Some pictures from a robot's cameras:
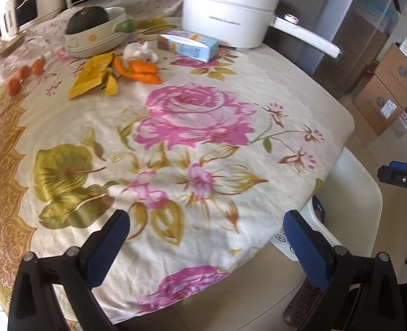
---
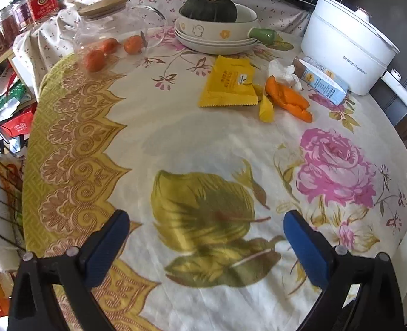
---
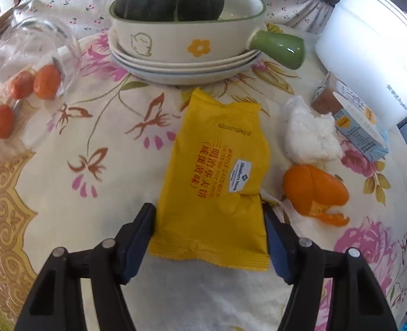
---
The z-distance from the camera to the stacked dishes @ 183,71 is 0.130 m.
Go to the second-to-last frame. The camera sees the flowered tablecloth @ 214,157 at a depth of 0.201 m.
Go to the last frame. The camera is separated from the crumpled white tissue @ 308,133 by 0.118 m.
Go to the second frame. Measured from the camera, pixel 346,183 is 0.193 m away.
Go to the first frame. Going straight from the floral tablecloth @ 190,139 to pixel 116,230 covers 0.154 m.
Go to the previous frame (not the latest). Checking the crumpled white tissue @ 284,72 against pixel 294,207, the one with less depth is pixel 294,207.
